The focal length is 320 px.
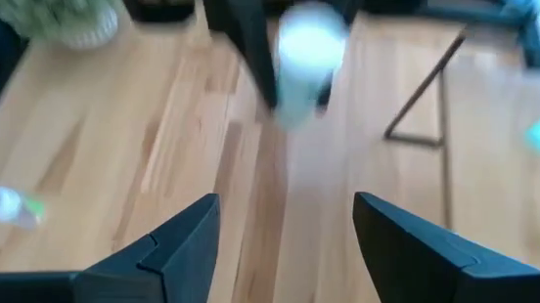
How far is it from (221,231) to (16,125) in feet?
1.011

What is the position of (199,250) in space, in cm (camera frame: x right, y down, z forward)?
(-1.8, 2.5, 7.9)

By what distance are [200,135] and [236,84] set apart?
0.090 meters

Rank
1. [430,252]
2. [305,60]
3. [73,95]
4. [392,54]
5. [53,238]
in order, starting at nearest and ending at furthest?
[430,252]
[305,60]
[53,238]
[73,95]
[392,54]

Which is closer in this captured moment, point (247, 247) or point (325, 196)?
point (247, 247)

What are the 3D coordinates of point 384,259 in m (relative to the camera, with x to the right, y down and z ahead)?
(0.031, 0.029, 0.085)

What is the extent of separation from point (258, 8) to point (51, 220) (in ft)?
1.153

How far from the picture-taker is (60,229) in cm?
35.6

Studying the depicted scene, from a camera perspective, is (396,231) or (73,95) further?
(73,95)

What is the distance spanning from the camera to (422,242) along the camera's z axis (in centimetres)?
7.0

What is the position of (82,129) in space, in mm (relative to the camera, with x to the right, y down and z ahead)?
(-245, -29, 406)

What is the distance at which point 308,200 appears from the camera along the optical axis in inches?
14.95

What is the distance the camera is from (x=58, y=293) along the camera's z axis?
0.034 metres

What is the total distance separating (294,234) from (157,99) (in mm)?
253

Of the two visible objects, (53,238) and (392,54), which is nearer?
(53,238)

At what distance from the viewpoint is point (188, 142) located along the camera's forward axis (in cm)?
40.4

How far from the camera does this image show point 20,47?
0.454 m

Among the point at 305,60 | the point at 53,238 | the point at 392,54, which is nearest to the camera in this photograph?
the point at 305,60

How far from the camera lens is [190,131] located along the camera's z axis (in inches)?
16.15

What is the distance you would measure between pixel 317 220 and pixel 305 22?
279mm

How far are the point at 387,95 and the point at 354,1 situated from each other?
294mm

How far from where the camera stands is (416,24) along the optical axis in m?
0.494

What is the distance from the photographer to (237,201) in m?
0.376
